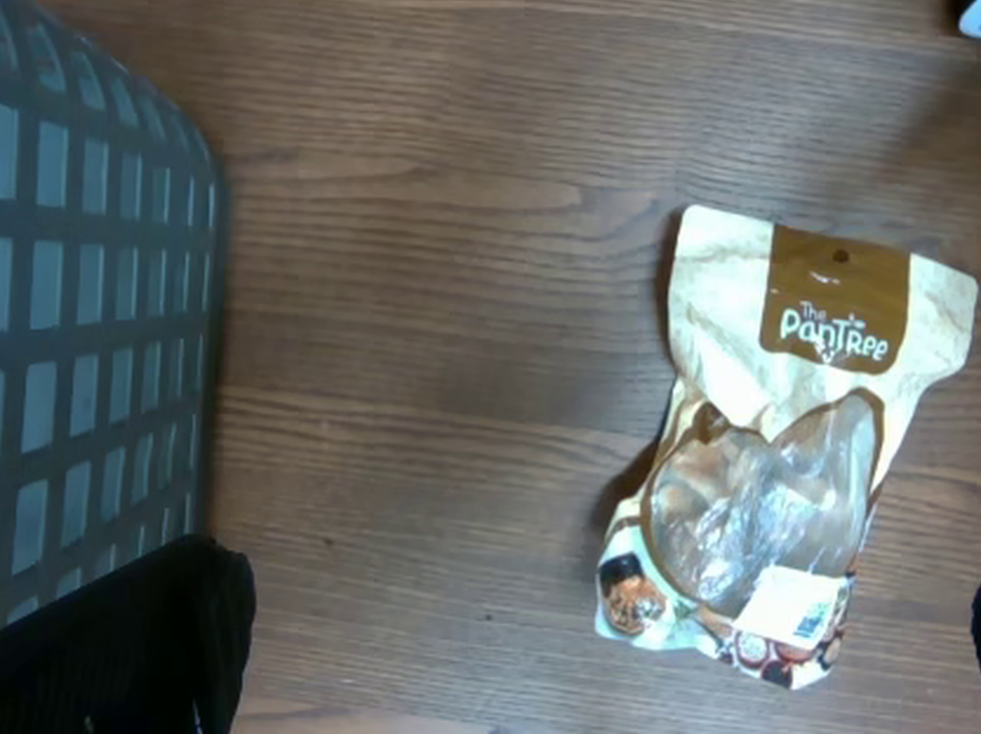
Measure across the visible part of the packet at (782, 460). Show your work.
Real size ≈ 21.1 cm
Endpoints: (734, 664), (835, 240)
Size in pixels = √((835 - 734)² + (664 - 240)²) = 436 px
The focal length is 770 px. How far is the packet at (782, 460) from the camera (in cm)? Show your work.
Distance = focal length × real size / size in pixels = 770 × 21.1 / 436 = 37.3 cm
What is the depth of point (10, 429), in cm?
22.1
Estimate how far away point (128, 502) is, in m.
0.301
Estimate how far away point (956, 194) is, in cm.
39.6
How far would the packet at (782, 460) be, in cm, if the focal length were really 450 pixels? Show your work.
Distance = focal length × real size / size in pixels = 450 × 21.1 / 436 = 21.8 cm
